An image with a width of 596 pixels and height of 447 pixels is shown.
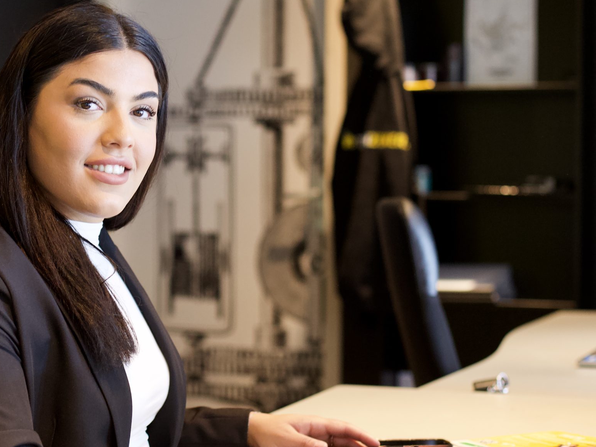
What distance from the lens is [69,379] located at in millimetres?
1318

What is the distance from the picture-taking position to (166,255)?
17.1ft

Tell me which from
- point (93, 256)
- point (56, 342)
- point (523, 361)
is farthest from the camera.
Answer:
point (523, 361)

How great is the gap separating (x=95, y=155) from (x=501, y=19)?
3570mm

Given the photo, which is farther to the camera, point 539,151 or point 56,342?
point 539,151

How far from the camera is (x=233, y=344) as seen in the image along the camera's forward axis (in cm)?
513

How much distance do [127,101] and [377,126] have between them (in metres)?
3.01

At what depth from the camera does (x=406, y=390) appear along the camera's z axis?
2.09m

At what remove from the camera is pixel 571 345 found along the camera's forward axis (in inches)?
111

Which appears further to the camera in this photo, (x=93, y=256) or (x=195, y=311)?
(x=195, y=311)

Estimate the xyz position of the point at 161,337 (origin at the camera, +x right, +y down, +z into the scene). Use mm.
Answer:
(-237, 197, 1601)

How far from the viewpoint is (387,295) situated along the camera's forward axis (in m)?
4.44

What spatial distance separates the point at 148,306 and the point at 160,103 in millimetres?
380

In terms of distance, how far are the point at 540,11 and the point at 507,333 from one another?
5.25ft

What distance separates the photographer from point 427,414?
1836 millimetres

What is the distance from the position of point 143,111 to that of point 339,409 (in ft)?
2.42

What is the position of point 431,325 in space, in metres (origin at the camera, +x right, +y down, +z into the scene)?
(0.38, 0.29, 2.67)

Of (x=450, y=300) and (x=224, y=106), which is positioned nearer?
(x=450, y=300)

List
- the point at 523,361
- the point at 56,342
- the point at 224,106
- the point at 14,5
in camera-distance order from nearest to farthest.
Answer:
the point at 56,342 < the point at 523,361 < the point at 14,5 < the point at 224,106

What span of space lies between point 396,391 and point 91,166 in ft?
3.10

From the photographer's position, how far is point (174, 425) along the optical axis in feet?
5.01

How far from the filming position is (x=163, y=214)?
17.0ft

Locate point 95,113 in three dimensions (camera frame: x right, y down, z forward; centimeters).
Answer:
(-33, -18, 148)
